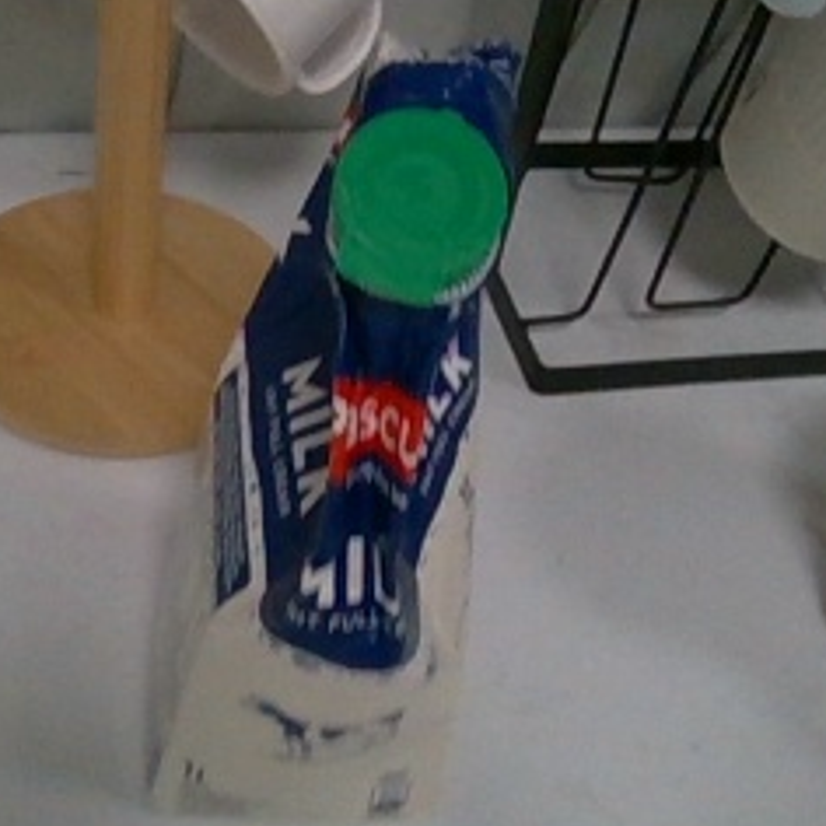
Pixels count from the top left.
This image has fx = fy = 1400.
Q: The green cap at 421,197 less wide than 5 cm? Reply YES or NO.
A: YES.
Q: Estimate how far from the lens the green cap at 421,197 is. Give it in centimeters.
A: 23
